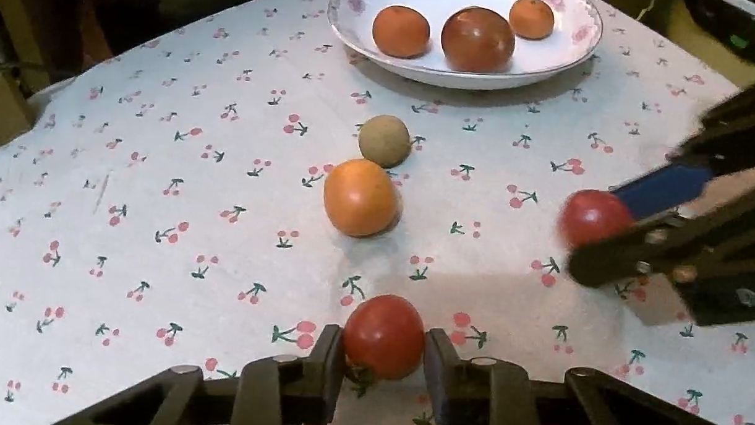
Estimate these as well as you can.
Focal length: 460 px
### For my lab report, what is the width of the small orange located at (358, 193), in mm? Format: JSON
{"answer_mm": 30}

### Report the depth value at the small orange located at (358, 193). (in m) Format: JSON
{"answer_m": 0.189}

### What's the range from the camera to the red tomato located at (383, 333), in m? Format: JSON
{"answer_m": 0.145}

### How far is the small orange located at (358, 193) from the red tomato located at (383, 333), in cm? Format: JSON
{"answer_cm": 6.5}

